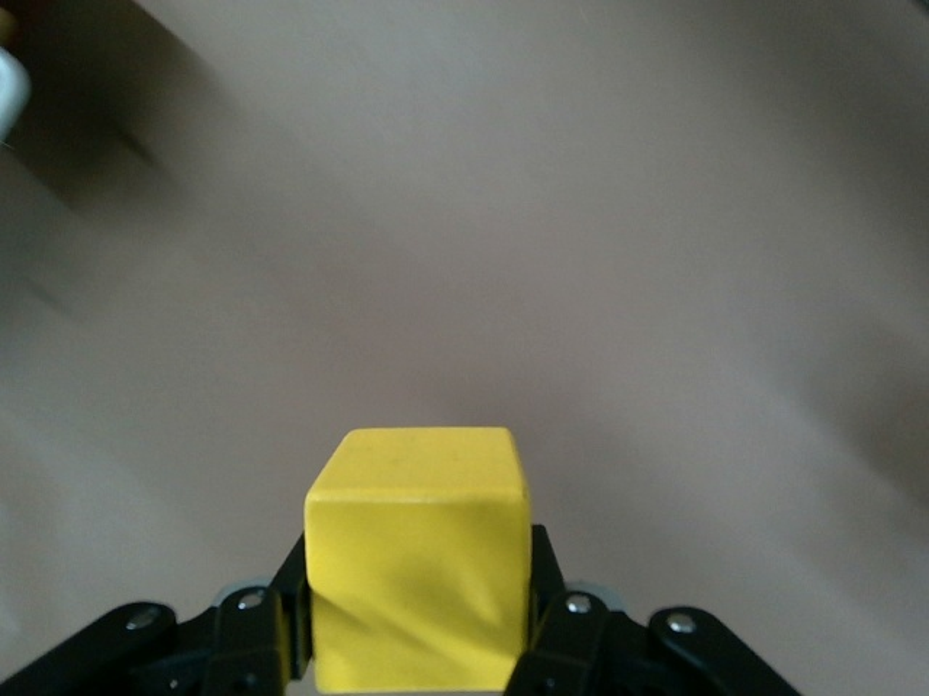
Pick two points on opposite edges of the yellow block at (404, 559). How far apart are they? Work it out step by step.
True size ≈ 4.8 cm
Edge pixels: (308, 561), (529, 557)
Size in the image = √((529 - 308)² + (561 - 557)²) = 221 px
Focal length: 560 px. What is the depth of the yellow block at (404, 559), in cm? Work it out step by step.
Depth = focal length · true size / size in the image = 560 · 4.8 / 221 = 12.2 cm
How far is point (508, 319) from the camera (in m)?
0.480
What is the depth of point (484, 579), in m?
0.123
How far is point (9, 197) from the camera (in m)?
0.492
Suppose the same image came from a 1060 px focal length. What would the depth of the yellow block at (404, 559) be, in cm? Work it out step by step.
Depth = focal length · true size / size in the image = 1060 · 4.8 / 221 = 23.0 cm
